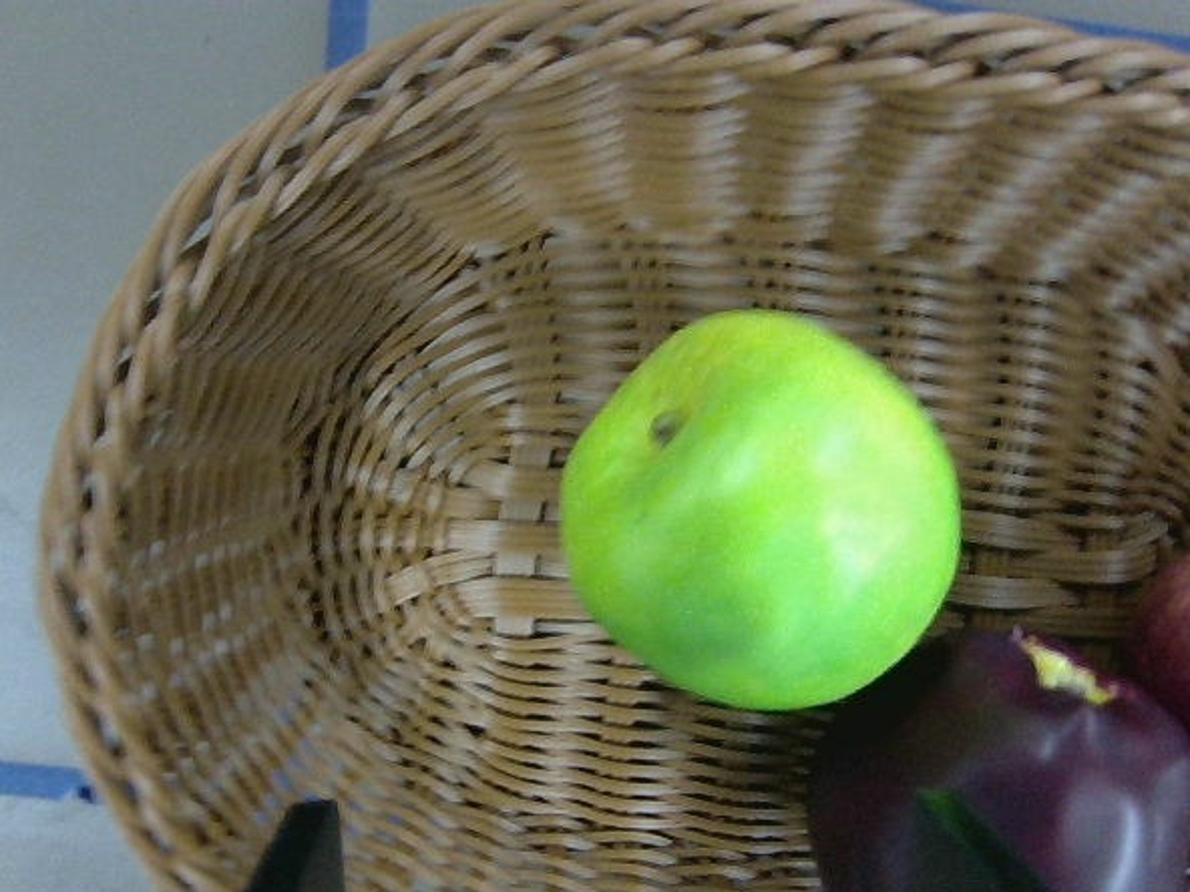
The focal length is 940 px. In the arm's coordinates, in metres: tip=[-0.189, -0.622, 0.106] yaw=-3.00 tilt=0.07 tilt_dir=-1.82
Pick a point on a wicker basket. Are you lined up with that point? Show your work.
Wicker basket: at (264, 601)
Spot straight below the gripper: (585, 675)
Error right in the image ≈ -0.082 m
Error up in the image ≈ 0.026 m
Image right, in the arm's axes = (cos(yaw), sin(yaw)) = (cos(-3.00), sin(-3.00)) = (-0.990, -0.141)
Image up, in the arm's axes = (-sin(yaw), cos(yaw)) = (0.141, -0.990)
Move = error right × image right + error up × image up = -0.082 × (-0.990, -0.141) + 0.026 × (0.141, -0.990) = (0.085, -0.014) m
Target = tip + move = (-0.189, -0.622) + (0.085, -0.014) = (-0.104, -0.636) m
Length of the move = √(0.085² + (-0.014)²) = 0.086 m
Lined up (within 0.02 m)? 0.086 ≥ 0.02, so no
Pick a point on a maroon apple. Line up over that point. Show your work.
Maroon apple: at (1032, 784)
Spot straight below the gripper: (585, 675)
Error right in the image ≈ 0.088 m
Error up in the image ≈ -0.007 m
Image right, in the arm's axes = (cos(yaw), sin(yaw)) = (cos(-3.00), sin(-3.00)) = (-0.990, -0.141)
Image up, in the arm's axes = (-sin(yaw), cos(yaw)) = (0.141, -0.990)
Move = error right × image right + error up × image up = 0.088 × (-0.990, -0.141) + (-0.007) × (0.141, -0.990) = (-0.088, -0.005) m
Target = tip + move = (-0.189, -0.622) + (-0.088, -0.005) = (-0.277, -0.627) m
Length of the move = √((-0.088)² + (-0.005)²) = 0.088 m
Lined up before the move (within 0.02 m)? 0.088 ≥ 0.02, so no
